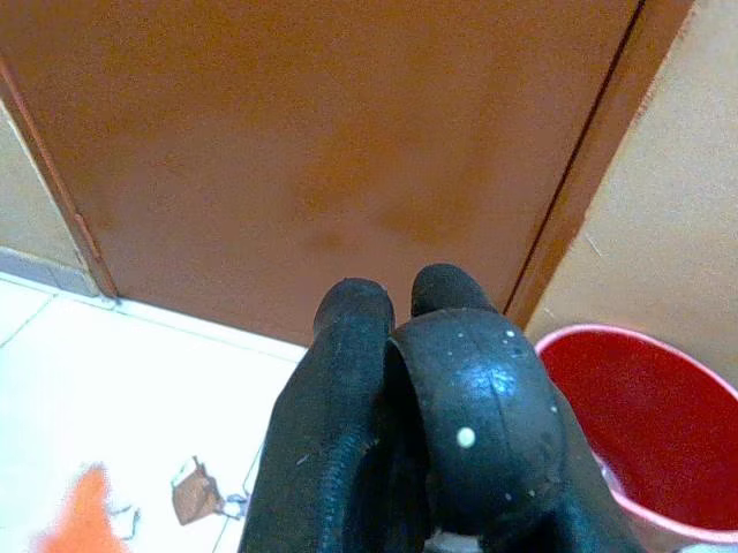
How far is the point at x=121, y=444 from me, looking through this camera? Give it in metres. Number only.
0.764
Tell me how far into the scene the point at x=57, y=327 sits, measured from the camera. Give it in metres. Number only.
0.902
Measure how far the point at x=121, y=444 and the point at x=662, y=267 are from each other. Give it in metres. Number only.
0.846
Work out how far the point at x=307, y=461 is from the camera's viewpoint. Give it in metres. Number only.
0.056
